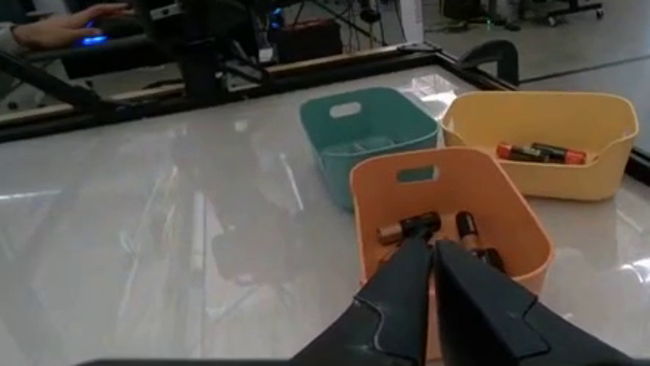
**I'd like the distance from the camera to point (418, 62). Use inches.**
30.0 in.

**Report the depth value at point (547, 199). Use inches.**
14.8 in.

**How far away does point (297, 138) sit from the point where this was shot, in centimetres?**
56.7 cm.

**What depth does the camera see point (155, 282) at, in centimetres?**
36.7 cm.

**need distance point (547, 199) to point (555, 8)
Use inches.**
172.0 in.

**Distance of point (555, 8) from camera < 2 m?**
Nope.

